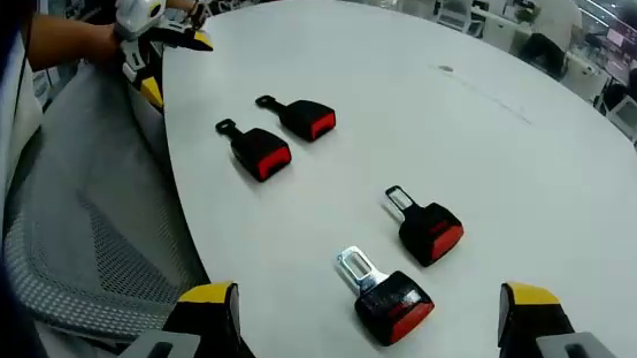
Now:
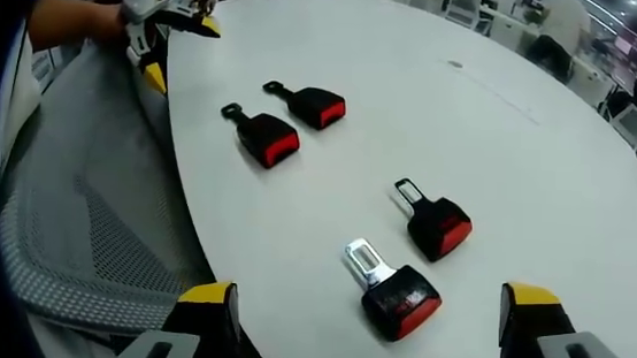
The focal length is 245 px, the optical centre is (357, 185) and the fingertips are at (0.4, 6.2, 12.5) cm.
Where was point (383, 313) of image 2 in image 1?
[376, 318]
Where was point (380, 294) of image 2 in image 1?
[372, 299]
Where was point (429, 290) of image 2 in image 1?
[421, 295]
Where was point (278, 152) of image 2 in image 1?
[271, 166]
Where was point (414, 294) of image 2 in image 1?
[406, 299]
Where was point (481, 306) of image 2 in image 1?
[474, 309]
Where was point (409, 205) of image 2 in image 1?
[400, 211]
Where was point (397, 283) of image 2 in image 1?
[389, 289]
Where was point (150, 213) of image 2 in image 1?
[150, 229]
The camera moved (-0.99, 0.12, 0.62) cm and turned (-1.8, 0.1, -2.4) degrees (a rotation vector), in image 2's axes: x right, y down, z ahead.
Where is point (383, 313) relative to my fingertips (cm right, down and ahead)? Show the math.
In image 1: (376, 318)
Lens distortion: too large to triangulate
Depth ~ 16.5 cm
Right of the camera ~ 1.9 cm
Down from the camera ~ 9.6 cm
From the fingertips = (right, down, depth) - fingertips = (1.9, 9.6, 16.5) - (0.4, 6.2, 12.5) = (1.5, 3.4, 4.0) cm
Between the fingers? no
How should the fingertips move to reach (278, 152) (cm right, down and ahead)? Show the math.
In image 1: (271, 166)
Lens distortion: small
Without the rotation = (271, 166) rotated by (1.8, -0.1, 2.4) degrees = (271, 155)
Shift in x = 271 - 278 = -7 px, too small to triangulate
Depth ~ 26.3 cm
Right of the camera ~ -8.9 cm
Down from the camera ~ -3.8 cm
From the fingertips = (right, down, depth) - fingertips = (-8.9, -3.8, 26.3) - (0.4, 6.2, 12.5) = (-9.3, -10.0, 13.8) cm
Between the fingers? no
